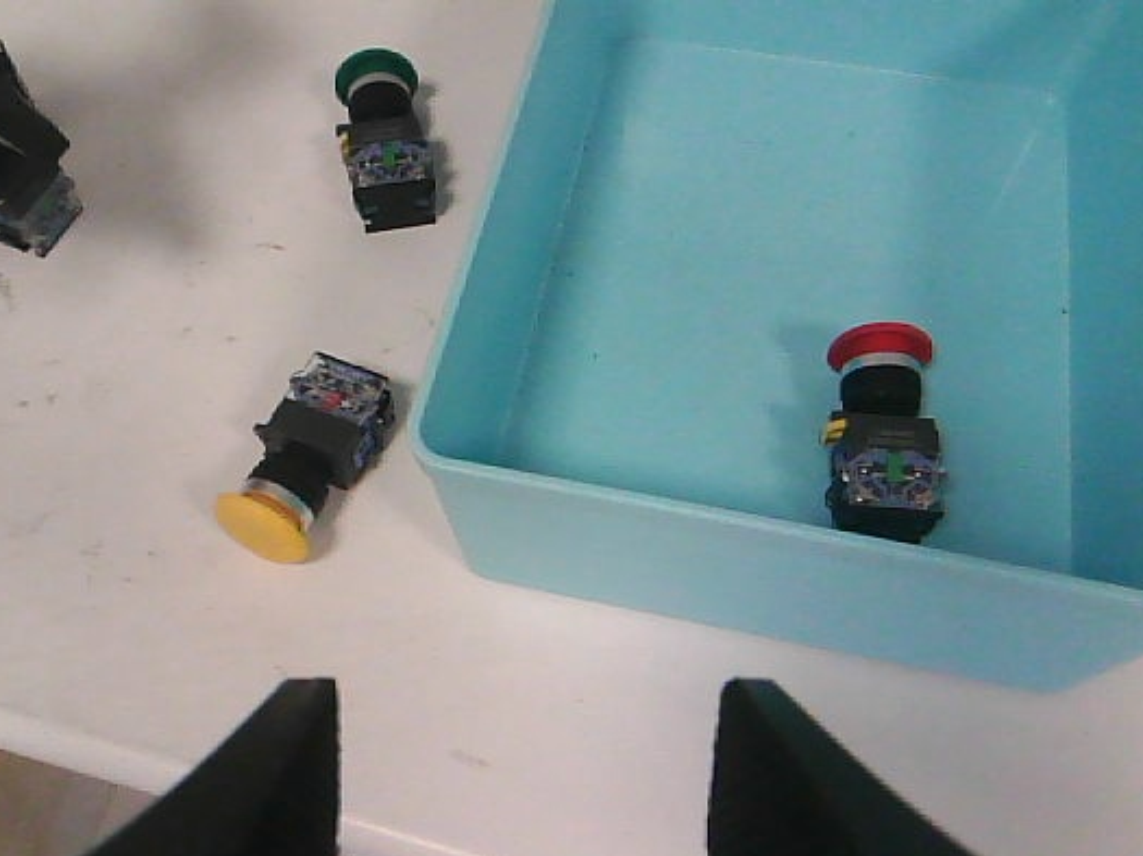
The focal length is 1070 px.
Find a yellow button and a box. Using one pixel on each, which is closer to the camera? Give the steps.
Yellow button: pixel (257, 521), depth ≈ 39.2 cm
Box: pixel (736, 184), depth ≈ 49.1 cm
Depths: 39.2 < 49.1
Closer: yellow button
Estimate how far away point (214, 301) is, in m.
0.471
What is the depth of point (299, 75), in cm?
53.6
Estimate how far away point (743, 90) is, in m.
0.517
